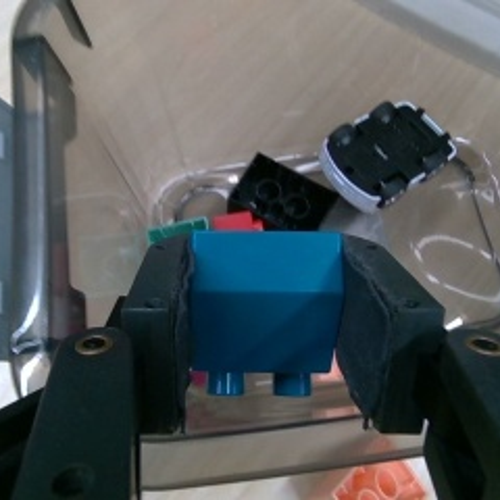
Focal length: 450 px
If the gripper traveled in a straight line from the camera to each object, which trip would be longer, the black brick at (282, 194) or the blue brick at (265, 303)?
=> the black brick
With y growing downward, would a filter keeping objects whose y is smaller than the y of the blue brick at (265, 303) keep the black brick at (282, 194)?
=> yes
